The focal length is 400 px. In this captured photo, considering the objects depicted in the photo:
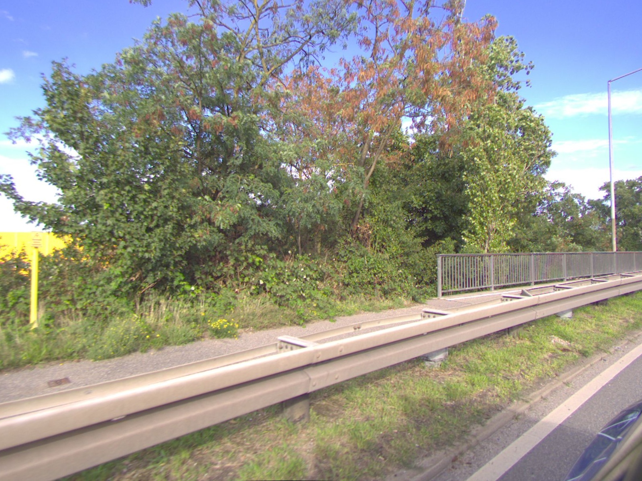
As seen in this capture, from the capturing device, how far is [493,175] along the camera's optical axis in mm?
12046

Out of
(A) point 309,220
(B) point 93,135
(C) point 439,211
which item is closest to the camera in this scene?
(B) point 93,135

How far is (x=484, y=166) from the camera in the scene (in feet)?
39.3

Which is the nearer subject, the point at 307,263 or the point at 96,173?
the point at 96,173

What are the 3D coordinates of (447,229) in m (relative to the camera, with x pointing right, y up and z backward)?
(5.54, 0.44, -18.09)

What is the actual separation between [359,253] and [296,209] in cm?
217

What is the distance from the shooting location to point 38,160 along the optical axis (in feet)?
20.0

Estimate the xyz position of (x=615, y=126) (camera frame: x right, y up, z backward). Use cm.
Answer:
(1301, 489, -1869)

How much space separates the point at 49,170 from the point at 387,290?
7.44 m

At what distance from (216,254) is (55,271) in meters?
2.96

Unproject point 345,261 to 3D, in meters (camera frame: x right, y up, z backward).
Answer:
(0.60, -0.50, -10.13)

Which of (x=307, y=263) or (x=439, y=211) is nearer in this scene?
(x=307, y=263)

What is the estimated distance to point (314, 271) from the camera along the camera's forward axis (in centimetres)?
874

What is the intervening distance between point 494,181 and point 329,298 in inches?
310

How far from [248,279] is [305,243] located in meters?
3.12

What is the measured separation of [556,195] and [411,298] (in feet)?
43.1

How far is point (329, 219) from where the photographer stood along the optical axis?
968 centimetres

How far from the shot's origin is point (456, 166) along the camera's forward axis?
17229mm

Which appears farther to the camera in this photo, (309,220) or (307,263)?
(307,263)

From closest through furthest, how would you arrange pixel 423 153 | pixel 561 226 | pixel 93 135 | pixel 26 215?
pixel 26 215, pixel 93 135, pixel 423 153, pixel 561 226

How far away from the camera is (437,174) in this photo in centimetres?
1720

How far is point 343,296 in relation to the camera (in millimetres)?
8836

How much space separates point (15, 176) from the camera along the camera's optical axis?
537cm
